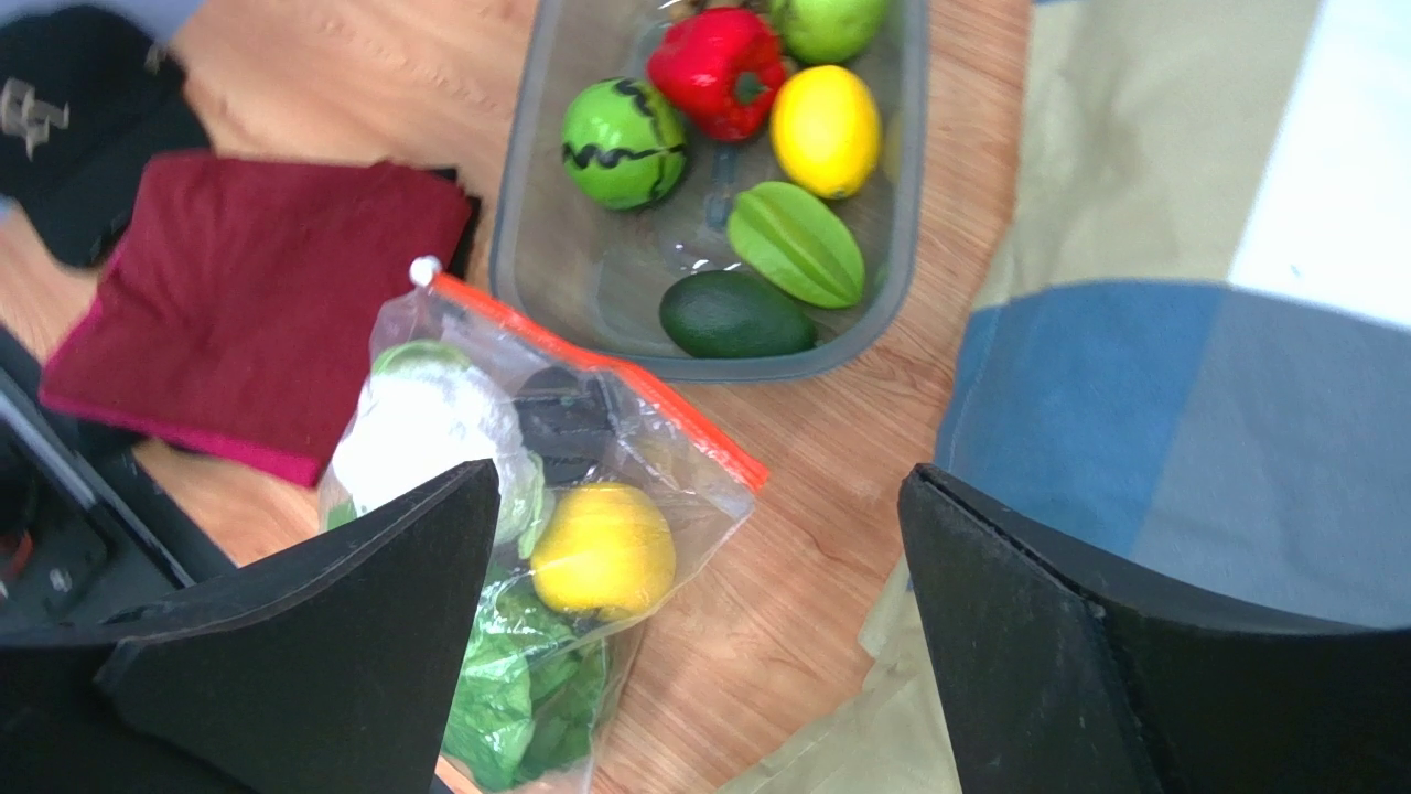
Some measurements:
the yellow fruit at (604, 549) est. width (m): 0.076
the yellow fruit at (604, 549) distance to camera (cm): 36.3
